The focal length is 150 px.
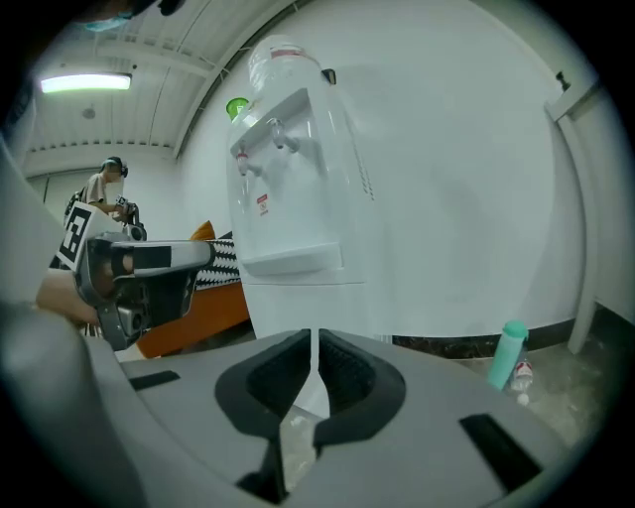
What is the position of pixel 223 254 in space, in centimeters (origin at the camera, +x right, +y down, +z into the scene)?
(-40.1, -0.5, 60.2)

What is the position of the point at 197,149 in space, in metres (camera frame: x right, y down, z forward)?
(-1.484, -1.350, 1.375)

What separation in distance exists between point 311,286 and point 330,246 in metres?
0.077

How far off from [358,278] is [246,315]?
0.690 metres

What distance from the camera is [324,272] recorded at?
0.214m

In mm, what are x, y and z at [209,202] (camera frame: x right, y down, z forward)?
(-986, -495, 1199)

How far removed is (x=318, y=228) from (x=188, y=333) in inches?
26.28

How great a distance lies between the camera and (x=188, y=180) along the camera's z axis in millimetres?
1598

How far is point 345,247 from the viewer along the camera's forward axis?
195mm

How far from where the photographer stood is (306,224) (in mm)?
255

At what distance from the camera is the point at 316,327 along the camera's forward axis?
247 mm

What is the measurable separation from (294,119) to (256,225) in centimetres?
23.8

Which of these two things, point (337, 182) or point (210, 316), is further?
point (210, 316)

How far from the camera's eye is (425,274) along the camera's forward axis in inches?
9.53

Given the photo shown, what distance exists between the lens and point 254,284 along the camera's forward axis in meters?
0.315

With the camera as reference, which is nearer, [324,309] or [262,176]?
[324,309]

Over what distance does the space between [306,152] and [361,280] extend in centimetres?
23.4

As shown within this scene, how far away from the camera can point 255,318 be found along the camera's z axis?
0.342 metres

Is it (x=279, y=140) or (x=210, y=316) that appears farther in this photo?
(x=210, y=316)

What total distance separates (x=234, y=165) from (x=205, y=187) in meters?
1.356

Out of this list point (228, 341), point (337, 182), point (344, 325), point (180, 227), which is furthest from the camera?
point (180, 227)

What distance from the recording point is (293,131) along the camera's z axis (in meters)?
0.241

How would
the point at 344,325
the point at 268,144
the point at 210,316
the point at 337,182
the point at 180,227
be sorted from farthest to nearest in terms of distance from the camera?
the point at 180,227, the point at 210,316, the point at 268,144, the point at 344,325, the point at 337,182
